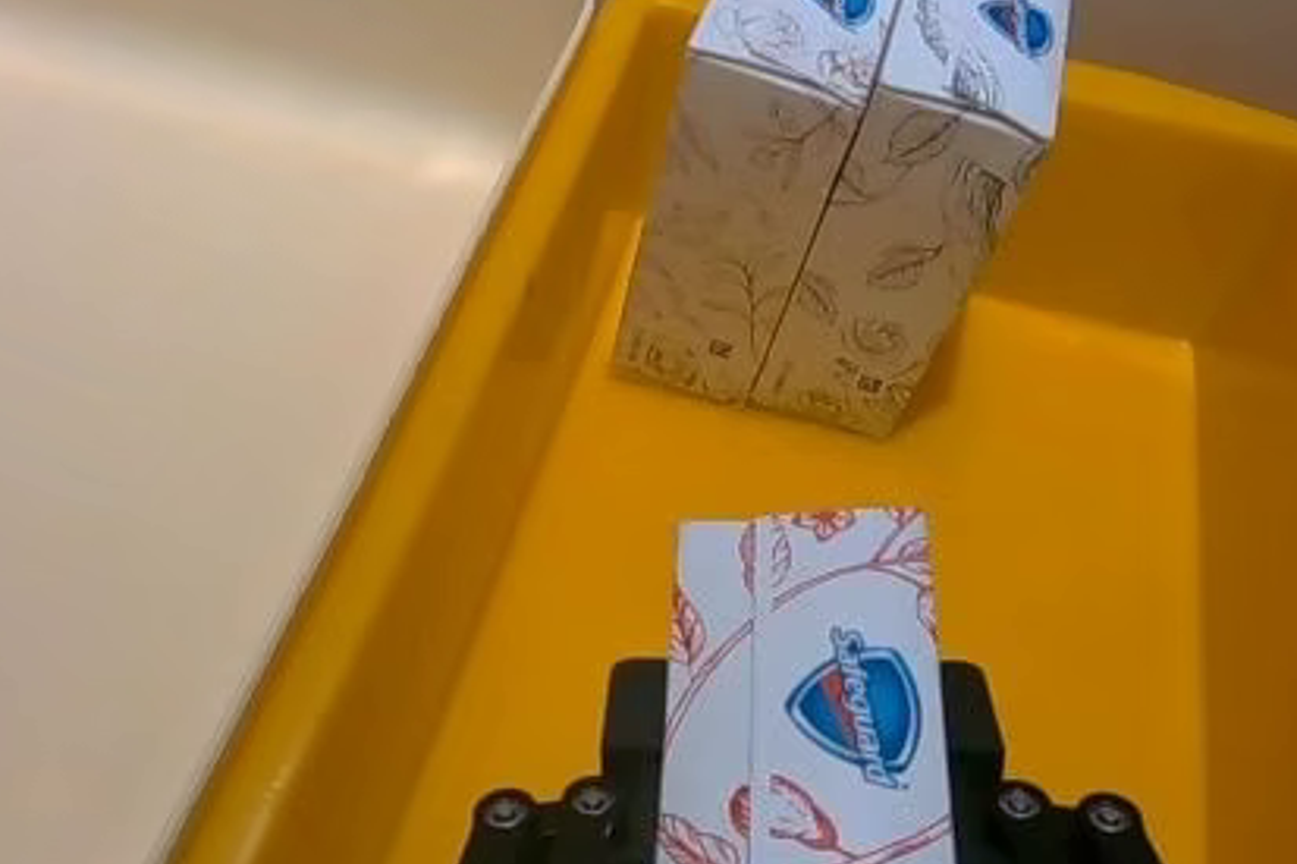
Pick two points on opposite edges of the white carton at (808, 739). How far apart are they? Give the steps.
True span ≈ 3.4 cm
Edges: (665, 743), (944, 737)
Span in pixels = √((944 - 665)² + (743 - 737)²) = 279 px
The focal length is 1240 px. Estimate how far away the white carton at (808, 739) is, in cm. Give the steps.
Distance from the camera = focal length × true span / span in pixels = 1240 × 3.4 / 279 = 15.1 cm
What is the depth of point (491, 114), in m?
0.341
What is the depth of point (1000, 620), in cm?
28.4
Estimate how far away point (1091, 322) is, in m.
0.339
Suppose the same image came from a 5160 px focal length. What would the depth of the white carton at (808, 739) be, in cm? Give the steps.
Distance from the camera = focal length × true span / span in pixels = 5160 × 3.4 / 279 = 62.9 cm
